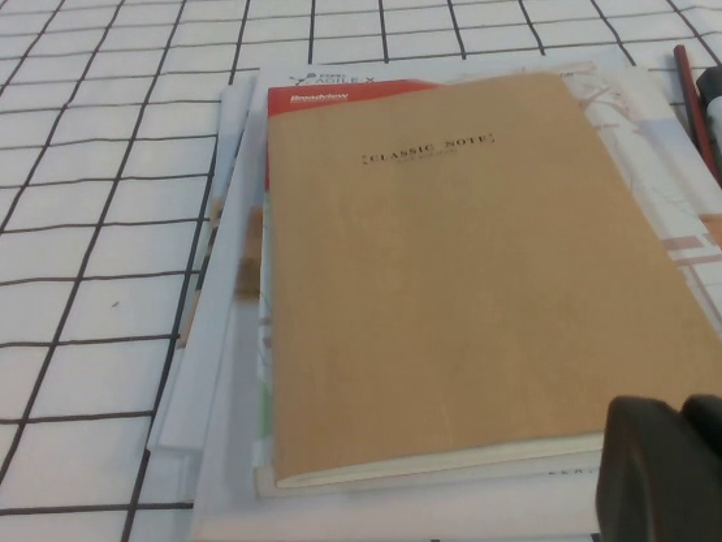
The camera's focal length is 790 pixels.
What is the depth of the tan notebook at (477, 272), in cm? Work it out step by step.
True size ~ 13.9 cm
Endpoints: (273, 298), (662, 250)
Size in the image = sqrt((662 - 273)**2 + (298 - 250)**2) = 392 px
Distance from the camera = focal length * true size / size in the image = 790 * 13.9 / 392 = 28.0 cm
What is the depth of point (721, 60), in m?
0.463
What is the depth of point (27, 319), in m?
0.334
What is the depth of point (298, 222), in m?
0.312
